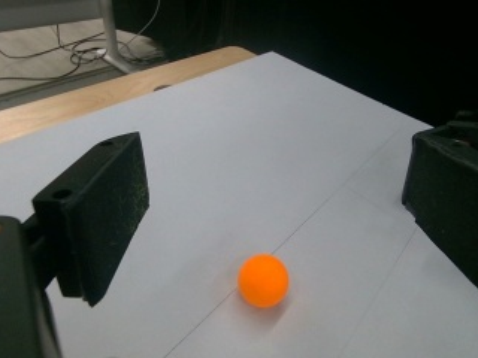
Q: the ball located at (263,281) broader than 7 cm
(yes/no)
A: No
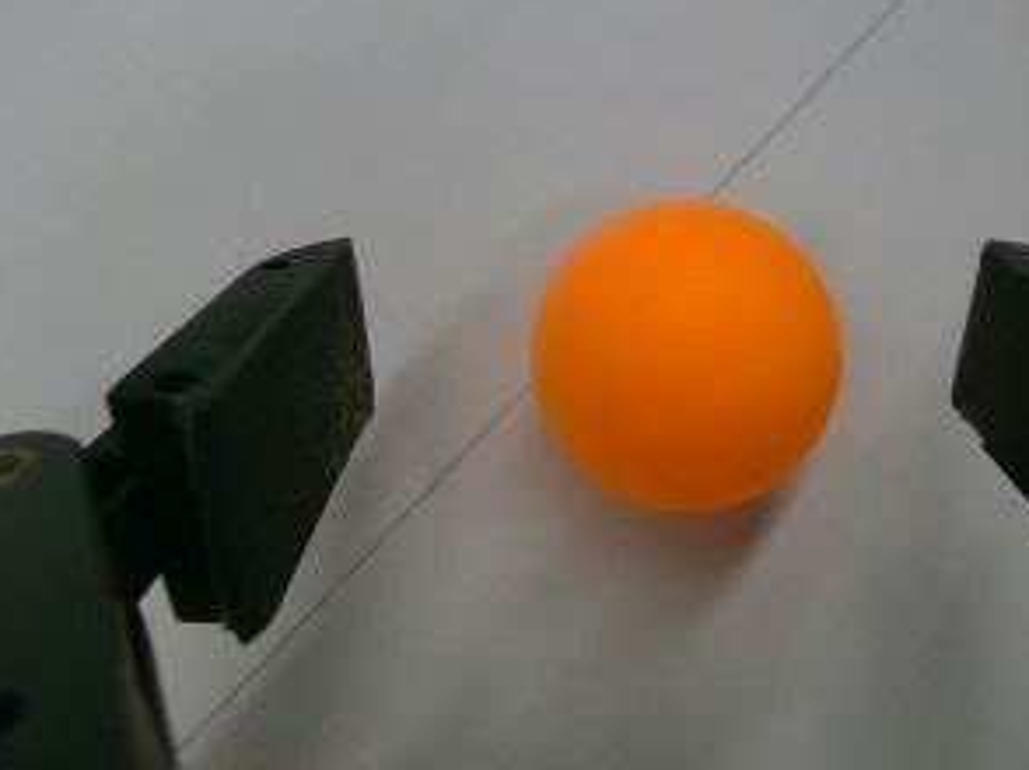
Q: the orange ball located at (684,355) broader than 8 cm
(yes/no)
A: No
